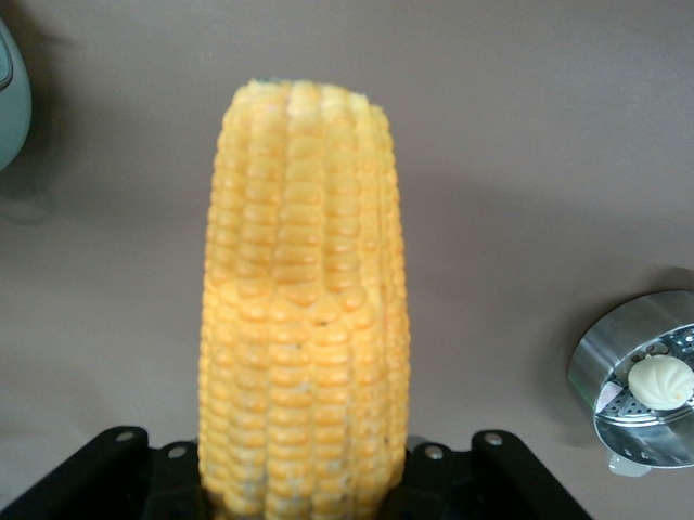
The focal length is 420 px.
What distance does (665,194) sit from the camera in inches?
19.57

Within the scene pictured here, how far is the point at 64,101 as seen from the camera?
476mm

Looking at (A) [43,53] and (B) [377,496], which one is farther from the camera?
(A) [43,53]

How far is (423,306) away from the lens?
1.859ft

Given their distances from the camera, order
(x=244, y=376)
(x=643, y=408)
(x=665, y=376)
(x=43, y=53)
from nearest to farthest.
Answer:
(x=244, y=376) → (x=43, y=53) → (x=665, y=376) → (x=643, y=408)

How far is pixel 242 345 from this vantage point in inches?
3.40

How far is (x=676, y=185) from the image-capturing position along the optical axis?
1.618 feet

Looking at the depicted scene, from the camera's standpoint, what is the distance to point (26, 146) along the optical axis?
497 mm

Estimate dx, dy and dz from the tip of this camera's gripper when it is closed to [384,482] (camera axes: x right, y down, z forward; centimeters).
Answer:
(1.9, -0.8, -6.7)

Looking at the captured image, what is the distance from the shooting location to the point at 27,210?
0.529 m

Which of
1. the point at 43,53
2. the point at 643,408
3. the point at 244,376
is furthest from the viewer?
the point at 643,408

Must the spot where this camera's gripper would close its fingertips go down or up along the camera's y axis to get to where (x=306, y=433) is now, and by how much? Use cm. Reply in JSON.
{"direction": "up", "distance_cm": 2.4}

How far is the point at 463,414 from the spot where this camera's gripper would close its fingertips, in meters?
0.540

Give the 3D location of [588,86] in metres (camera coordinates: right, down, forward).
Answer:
(0.260, -0.192, 0.453)

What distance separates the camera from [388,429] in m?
0.098

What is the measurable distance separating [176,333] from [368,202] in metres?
0.573

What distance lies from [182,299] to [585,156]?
53.9cm

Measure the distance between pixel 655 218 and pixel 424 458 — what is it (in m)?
0.546

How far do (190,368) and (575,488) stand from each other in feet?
2.164

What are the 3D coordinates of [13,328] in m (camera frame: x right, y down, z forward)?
(-0.486, 0.097, 0.601)

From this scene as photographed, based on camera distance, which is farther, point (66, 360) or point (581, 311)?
point (66, 360)

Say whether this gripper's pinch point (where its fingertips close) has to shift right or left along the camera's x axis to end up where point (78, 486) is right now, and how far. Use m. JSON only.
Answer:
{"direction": "left", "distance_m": 0.048}

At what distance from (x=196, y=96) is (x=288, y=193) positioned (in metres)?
0.447

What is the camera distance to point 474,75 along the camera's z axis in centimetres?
45.2

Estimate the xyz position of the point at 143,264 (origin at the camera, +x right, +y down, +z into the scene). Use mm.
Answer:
(-273, 4, 554)

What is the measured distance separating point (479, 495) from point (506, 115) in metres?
0.454
